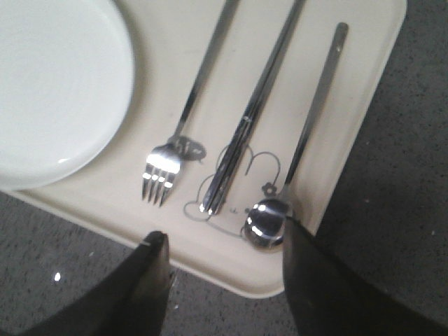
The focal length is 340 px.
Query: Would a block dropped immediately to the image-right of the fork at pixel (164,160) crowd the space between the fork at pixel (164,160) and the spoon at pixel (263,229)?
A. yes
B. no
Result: A
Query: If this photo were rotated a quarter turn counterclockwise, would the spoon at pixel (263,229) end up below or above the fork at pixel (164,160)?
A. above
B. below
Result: A
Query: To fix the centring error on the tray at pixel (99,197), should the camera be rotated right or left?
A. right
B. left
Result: B
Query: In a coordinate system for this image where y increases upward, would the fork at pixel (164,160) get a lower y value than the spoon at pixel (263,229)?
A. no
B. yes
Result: A
